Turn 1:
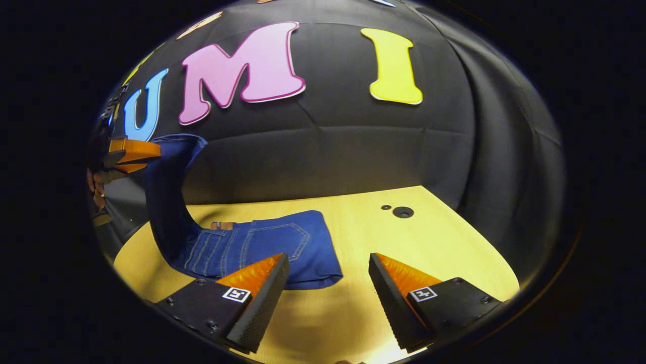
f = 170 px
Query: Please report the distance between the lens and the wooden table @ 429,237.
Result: around 262 millimetres
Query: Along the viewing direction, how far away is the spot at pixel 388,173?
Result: around 448 millimetres
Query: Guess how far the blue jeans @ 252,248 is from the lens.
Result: around 272 millimetres
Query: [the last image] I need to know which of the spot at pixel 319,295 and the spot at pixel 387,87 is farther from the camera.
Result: the spot at pixel 387,87
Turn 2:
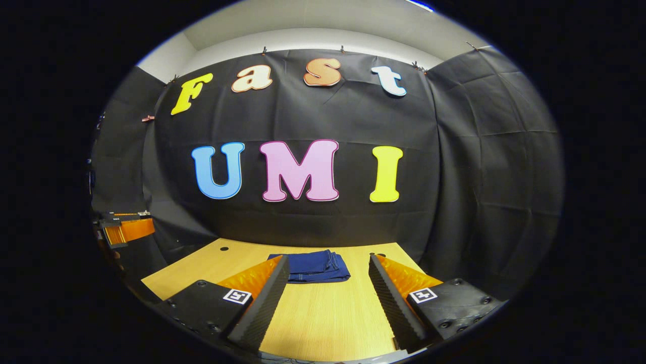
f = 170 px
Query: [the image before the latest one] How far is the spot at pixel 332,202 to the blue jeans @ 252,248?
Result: around 263 millimetres
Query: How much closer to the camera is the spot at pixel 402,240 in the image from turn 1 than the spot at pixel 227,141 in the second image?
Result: 354 millimetres
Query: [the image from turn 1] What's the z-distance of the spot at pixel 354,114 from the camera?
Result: around 353 millimetres
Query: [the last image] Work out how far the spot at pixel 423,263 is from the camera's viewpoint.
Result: around 711 millimetres
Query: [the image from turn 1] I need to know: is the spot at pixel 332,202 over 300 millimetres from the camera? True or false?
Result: true
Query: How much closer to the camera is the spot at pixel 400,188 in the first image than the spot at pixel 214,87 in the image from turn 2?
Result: 89 millimetres
